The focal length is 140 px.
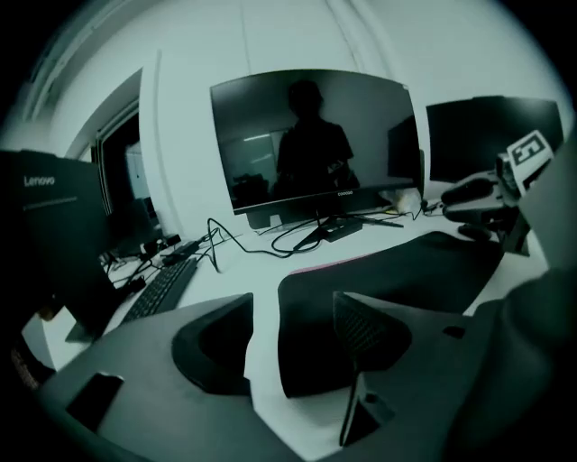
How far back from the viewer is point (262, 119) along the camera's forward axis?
27.4 cm

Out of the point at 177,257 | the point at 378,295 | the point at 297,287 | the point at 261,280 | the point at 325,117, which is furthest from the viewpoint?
the point at 177,257

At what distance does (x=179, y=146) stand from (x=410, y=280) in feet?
2.76

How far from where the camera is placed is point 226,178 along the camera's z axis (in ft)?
1.04

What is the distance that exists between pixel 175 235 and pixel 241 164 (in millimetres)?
383

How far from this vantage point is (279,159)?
31.4 centimetres

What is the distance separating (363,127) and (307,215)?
32.2cm

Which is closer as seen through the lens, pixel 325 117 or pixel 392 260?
pixel 392 260

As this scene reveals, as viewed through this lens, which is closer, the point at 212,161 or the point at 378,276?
the point at 378,276

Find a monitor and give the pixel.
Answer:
[315, 145]

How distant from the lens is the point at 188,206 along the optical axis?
0.52 m

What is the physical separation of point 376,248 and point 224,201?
0.56 m

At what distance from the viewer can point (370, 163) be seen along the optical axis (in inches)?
13.02

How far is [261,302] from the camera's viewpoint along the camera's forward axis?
0.661 feet

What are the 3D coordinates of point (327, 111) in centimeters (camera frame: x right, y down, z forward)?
(9.2, -30.2, 27.6)

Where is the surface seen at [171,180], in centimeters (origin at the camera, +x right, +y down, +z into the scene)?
(-53.1, -22.2, 46.9)

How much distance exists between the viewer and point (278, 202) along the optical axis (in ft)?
1.16

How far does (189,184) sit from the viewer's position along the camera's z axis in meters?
0.49
